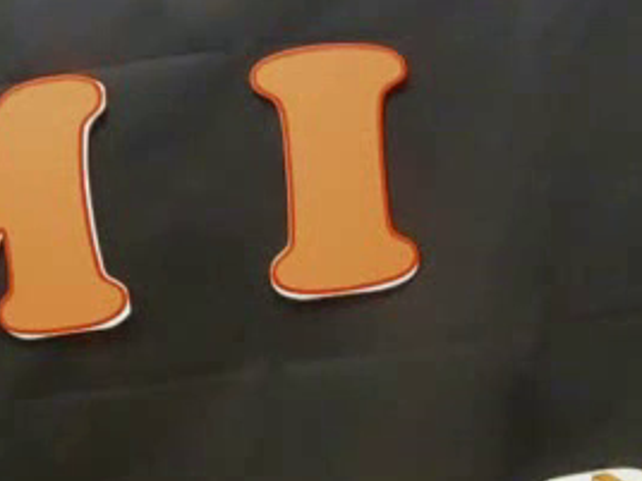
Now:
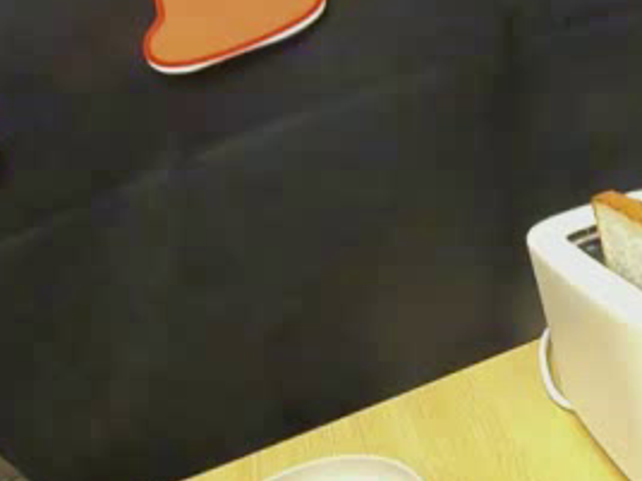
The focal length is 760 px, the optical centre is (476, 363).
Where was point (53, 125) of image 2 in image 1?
[180, 309]
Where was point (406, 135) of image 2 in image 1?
[453, 383]
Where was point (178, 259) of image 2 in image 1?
[251, 441]
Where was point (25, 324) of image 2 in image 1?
[107, 459]
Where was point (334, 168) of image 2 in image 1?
[392, 398]
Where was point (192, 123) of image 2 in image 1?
[290, 339]
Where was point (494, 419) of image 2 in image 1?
out of view
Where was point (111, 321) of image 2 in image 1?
[181, 476]
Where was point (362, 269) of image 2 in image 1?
[393, 479]
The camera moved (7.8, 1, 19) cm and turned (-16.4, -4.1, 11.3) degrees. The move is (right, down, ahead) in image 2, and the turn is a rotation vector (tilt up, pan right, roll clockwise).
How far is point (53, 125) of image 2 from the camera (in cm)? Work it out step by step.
In image 1: (180, 309)
Lens distortion: too large to triangulate
Estimated depth ≈ 55.5 cm
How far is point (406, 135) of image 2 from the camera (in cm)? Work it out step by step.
In image 1: (453, 383)
Lens distortion: too large to triangulate
Estimated depth ≈ 64.4 cm
